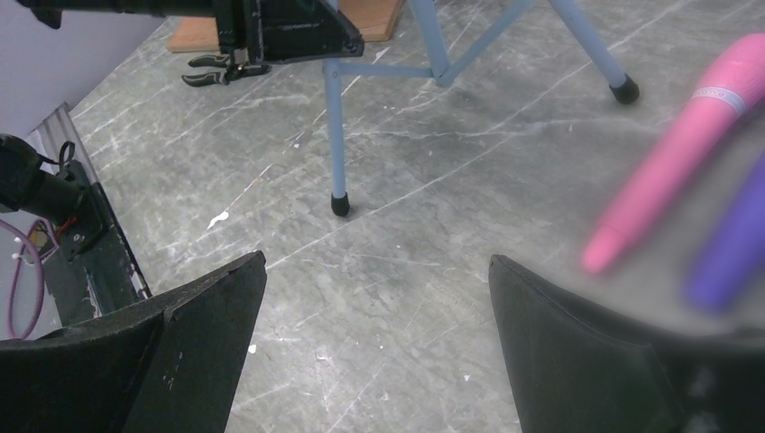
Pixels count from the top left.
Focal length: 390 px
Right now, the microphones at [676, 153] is 284 mm from the gripper tips.
